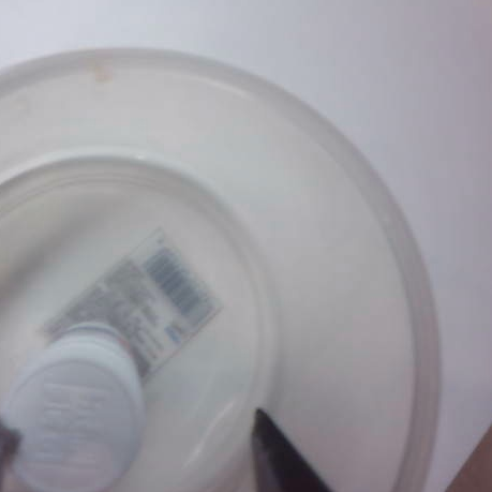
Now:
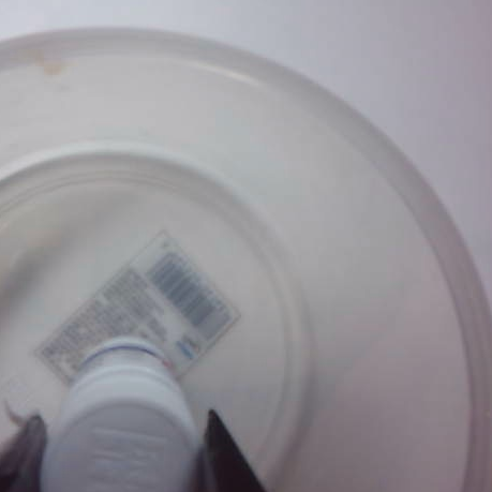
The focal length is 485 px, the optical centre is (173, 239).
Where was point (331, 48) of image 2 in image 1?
[305, 84]
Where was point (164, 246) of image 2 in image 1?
[159, 241]
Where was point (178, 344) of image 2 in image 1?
[167, 329]
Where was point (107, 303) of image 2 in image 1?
[107, 290]
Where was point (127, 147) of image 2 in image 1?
[131, 153]
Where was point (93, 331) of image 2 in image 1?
[93, 314]
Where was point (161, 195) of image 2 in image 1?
[158, 197]
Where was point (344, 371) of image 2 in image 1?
[307, 360]
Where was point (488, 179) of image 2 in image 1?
[428, 203]
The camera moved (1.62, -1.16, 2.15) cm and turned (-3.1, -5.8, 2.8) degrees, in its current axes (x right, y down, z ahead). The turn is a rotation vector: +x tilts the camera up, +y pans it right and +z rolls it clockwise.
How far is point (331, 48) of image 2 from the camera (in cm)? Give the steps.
In image 1: (305, 84)
Lens distortion: small
Without the rotation = (305, 84) rotated by (3.1, 5.8, -2.8) degrees = (354, 41)
Shift in x = 354 - 331 = 23 px
Pixels from centre = 354 - 173 = 181 px
Depth = (focal length · move right - pixels from centre · move ahead) / shift = (485 · 1.62 - 181 · 2.15) / 23 = (785.7 - 389.15) / 23 = 396.55 / 23 = 17.2 cm
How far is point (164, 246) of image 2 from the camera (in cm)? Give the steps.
In image 1: (159, 241)
Lens distortion: small
Without the rotation = (159, 241) rotated by (3.1, 5.8, -2.8) degrees = (208, 214)
Shift in x = 208 - 164 = 44 px
Pixels from centre = 208 - 173 = 35 px
Depth = (focal length · move right - pixels from centre · move ahead) / shift = (485 · 1.62 - 35 · 2.15) / 44 = (785.7 - 75.25) / 44 = 710.45 / 44 = 16.1 cm
